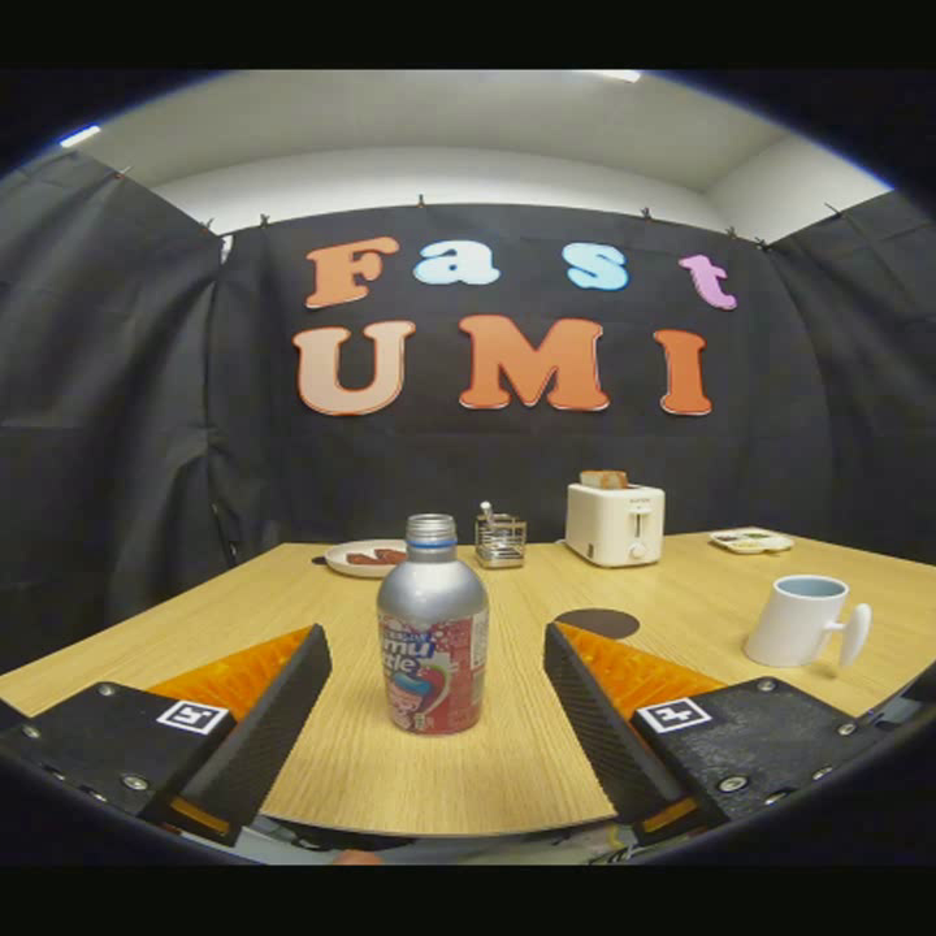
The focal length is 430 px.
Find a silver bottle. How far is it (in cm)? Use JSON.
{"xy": [432, 625], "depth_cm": 22.3}
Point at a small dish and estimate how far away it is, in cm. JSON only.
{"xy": [750, 540], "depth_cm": 65.6}
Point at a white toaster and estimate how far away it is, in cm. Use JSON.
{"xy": [614, 524], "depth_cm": 62.2}
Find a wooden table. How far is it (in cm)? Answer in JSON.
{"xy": [365, 779], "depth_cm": 18.8}
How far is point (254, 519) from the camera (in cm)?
96.7
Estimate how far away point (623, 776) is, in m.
0.06
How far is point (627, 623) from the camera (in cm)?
42.1
